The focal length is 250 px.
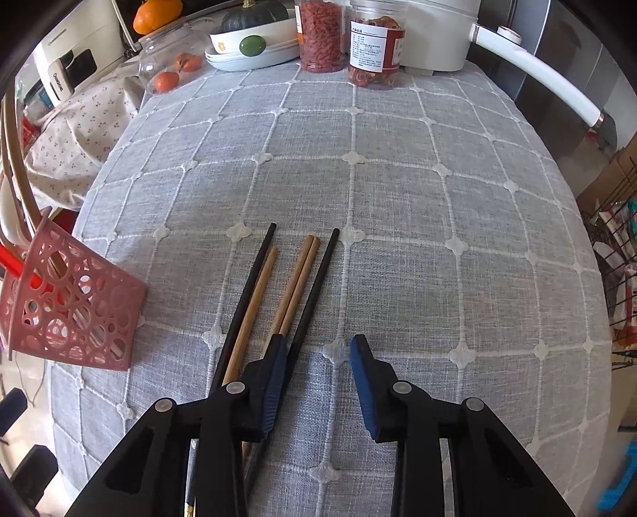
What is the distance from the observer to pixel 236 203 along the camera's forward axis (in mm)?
161

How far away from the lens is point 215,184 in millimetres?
169

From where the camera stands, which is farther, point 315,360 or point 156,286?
point 156,286

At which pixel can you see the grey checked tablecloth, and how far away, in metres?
(398, 198), 0.156 metres

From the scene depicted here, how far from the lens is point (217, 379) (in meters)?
0.121

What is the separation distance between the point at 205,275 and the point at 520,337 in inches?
8.25

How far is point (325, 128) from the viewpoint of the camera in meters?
0.183

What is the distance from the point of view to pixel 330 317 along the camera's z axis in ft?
0.433

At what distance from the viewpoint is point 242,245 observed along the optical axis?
0.492ft

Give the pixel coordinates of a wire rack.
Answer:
(621, 278)

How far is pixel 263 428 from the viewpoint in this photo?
0.211 ft

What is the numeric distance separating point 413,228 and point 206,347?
14.7 centimetres

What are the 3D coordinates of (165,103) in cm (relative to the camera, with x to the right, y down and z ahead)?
(-22.5, -25.8, 23.3)

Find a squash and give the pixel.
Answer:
[253,18]

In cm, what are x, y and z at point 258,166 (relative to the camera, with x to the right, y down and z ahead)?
(-4.8, -8.8, 17.1)

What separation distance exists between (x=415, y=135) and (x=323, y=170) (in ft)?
0.311

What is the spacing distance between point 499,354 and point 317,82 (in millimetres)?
310

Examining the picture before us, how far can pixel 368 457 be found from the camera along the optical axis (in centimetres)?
10.5

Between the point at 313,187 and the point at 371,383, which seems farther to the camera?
the point at 313,187

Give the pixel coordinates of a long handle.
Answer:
(545, 74)

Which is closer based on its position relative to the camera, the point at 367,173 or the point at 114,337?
the point at 114,337
